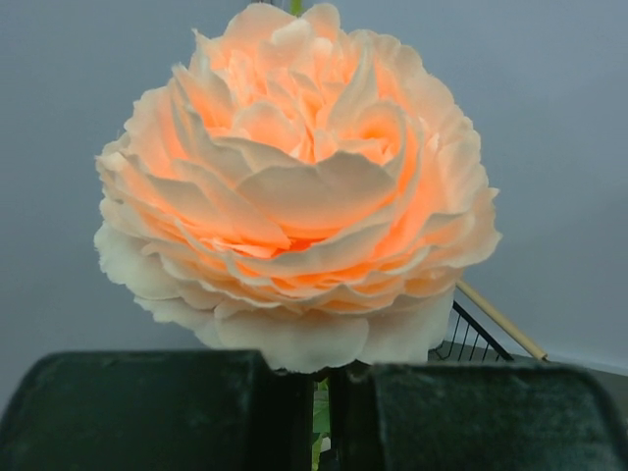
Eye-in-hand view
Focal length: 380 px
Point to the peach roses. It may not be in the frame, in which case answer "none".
294,186
